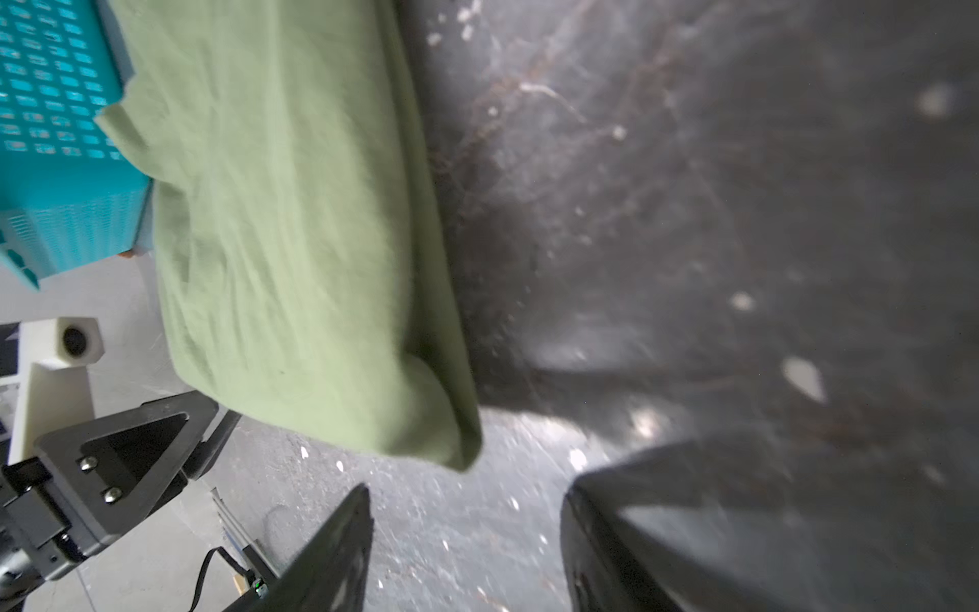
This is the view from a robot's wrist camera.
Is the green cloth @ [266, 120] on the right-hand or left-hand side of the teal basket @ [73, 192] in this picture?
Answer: right
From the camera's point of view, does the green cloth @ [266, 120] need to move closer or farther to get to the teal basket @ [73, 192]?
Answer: farther
